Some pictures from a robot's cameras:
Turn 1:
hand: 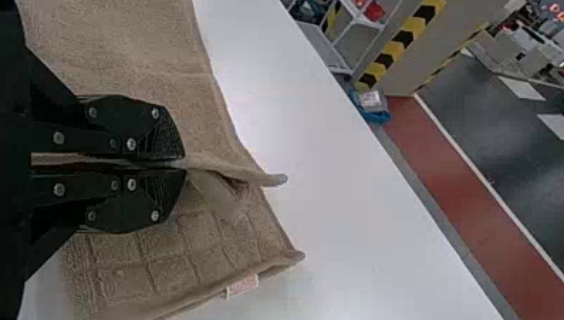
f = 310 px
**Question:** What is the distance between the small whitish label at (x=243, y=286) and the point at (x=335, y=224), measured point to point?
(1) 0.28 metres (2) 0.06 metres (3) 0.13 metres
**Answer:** (3)

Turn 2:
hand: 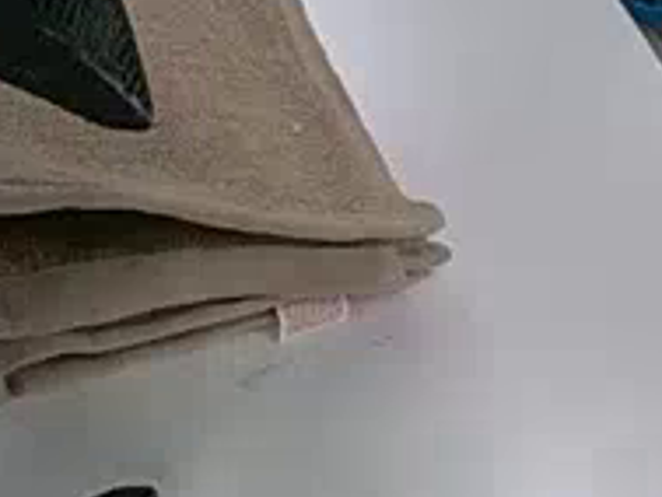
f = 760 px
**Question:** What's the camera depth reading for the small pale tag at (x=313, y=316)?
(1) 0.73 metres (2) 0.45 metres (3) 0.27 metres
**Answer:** (3)

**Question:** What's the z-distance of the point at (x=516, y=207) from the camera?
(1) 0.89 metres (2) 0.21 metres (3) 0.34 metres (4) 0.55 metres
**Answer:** (3)

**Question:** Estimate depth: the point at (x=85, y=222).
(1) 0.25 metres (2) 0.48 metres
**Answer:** (1)

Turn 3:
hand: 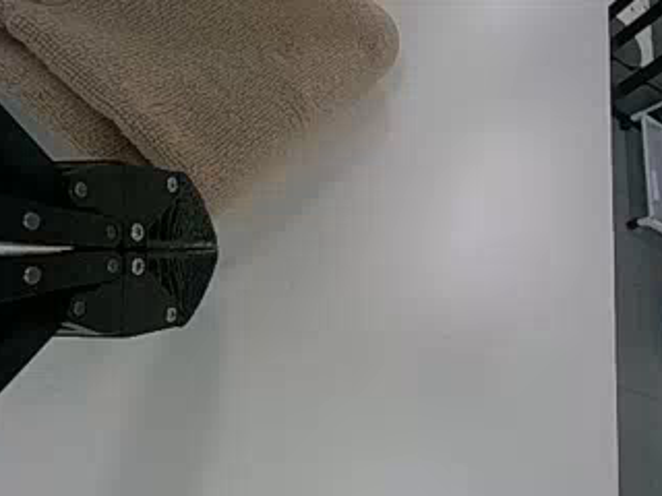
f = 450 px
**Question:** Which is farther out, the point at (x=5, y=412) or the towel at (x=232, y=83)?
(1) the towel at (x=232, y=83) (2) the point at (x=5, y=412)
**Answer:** (1)

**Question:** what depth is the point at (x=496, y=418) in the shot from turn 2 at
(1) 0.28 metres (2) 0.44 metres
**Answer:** (1)

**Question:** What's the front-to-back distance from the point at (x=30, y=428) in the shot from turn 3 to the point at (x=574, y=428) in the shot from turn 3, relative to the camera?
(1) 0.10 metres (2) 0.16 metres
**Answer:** (1)

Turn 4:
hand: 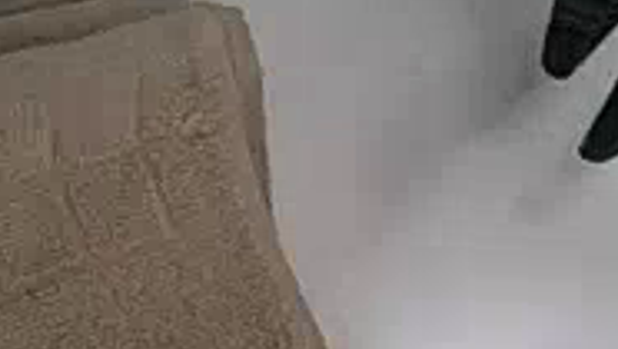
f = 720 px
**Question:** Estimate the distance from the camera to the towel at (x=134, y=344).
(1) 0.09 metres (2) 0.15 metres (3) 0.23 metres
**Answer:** (3)

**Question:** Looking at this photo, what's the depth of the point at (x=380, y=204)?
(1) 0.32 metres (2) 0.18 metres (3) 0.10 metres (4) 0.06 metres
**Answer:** (1)

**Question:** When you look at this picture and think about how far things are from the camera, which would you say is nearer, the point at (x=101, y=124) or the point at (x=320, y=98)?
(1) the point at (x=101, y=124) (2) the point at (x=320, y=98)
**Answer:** (1)

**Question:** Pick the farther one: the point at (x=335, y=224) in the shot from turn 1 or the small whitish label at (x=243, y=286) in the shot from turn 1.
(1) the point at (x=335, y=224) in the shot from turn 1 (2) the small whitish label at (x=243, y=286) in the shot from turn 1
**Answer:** (1)

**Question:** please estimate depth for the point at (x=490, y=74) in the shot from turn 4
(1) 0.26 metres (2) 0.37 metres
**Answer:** (2)

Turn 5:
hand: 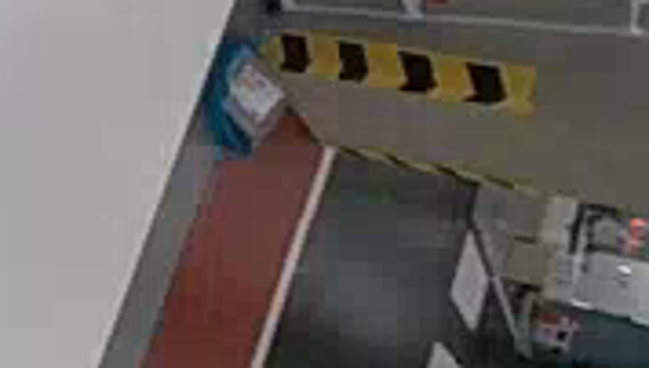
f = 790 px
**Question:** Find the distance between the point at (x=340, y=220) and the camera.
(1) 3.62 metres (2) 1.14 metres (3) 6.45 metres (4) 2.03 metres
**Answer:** (1)

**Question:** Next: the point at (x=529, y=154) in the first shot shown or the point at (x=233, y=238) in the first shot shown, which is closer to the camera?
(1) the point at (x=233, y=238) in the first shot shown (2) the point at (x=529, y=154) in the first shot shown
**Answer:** (1)

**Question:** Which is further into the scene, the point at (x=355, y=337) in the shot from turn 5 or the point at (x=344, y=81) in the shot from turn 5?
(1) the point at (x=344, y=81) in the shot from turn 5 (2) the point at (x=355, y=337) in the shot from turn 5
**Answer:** (2)

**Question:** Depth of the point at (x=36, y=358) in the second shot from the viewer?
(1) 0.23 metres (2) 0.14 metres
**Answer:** (1)

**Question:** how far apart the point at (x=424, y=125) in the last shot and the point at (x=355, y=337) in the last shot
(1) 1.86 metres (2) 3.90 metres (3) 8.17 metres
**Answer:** (1)

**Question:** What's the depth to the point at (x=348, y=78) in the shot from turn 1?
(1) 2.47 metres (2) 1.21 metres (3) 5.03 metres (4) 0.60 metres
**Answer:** (1)

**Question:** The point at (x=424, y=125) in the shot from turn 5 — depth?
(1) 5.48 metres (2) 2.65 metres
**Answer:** (2)

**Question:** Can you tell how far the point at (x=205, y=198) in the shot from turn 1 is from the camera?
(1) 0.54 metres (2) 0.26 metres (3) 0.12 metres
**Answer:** (2)

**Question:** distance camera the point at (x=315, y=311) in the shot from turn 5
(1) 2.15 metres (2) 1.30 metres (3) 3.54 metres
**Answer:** (3)

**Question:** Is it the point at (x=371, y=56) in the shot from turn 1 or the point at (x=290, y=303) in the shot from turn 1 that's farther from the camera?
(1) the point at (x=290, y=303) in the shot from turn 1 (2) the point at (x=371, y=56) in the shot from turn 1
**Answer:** (2)

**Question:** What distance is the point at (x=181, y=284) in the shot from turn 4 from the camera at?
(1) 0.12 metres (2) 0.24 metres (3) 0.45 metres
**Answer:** (2)

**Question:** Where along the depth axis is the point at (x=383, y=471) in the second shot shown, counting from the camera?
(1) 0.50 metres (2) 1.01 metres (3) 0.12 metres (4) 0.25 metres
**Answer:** (4)

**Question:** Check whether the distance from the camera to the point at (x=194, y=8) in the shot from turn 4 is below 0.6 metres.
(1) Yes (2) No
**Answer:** (1)

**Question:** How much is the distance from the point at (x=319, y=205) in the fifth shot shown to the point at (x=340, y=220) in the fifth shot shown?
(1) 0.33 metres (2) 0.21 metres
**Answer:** (1)

